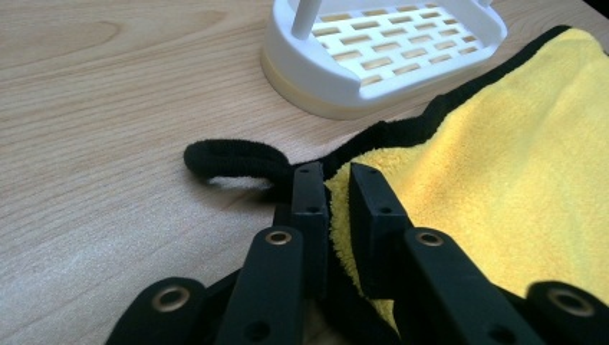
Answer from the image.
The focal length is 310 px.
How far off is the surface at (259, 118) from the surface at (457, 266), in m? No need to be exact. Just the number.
0.10
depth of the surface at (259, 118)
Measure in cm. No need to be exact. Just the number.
13
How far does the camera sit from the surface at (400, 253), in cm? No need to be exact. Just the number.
7
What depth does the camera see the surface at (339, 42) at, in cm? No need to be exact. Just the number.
16
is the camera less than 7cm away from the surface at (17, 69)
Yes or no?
no
